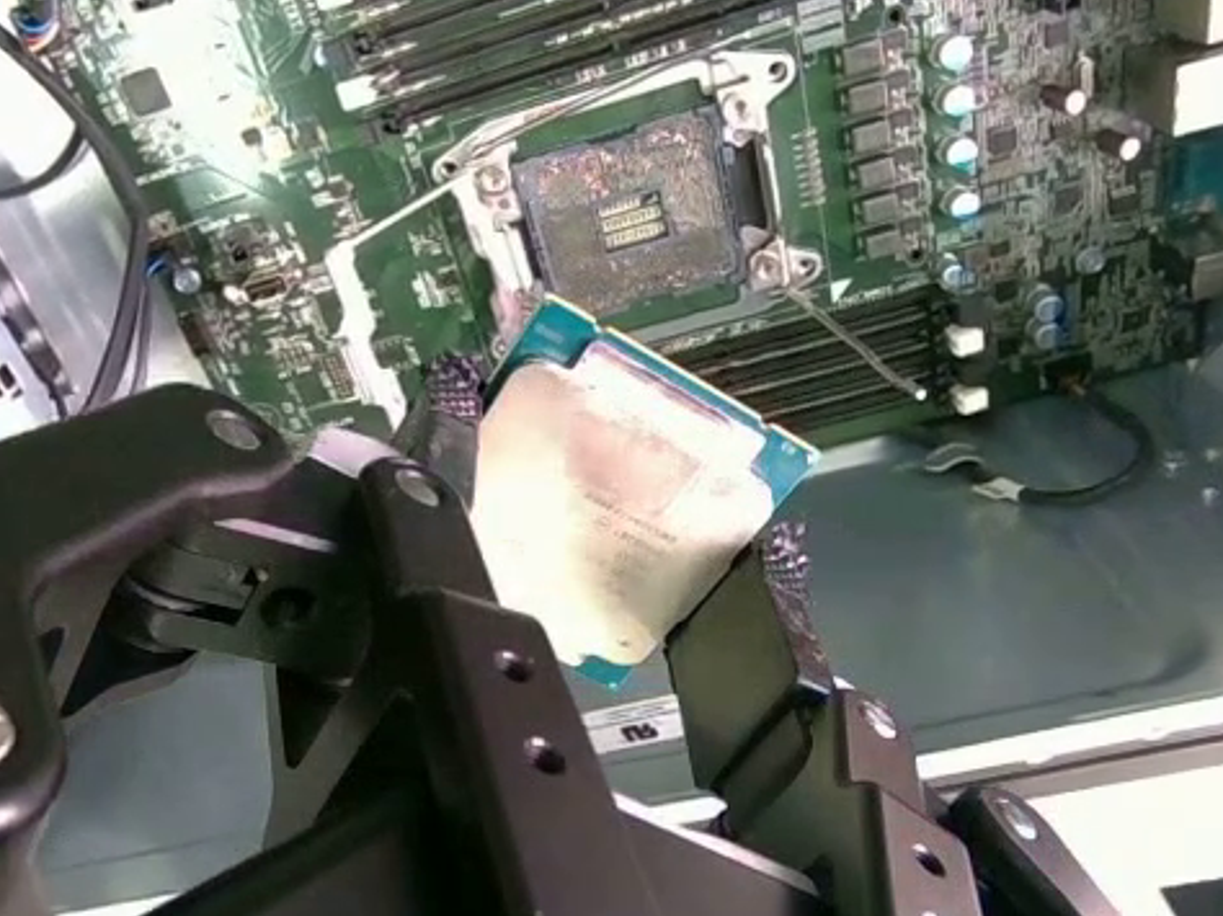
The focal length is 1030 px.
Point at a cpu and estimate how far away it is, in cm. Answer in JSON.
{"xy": [641, 519], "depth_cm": 14.5}
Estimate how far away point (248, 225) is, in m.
0.30
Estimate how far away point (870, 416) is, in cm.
33.1
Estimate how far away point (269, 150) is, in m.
0.29
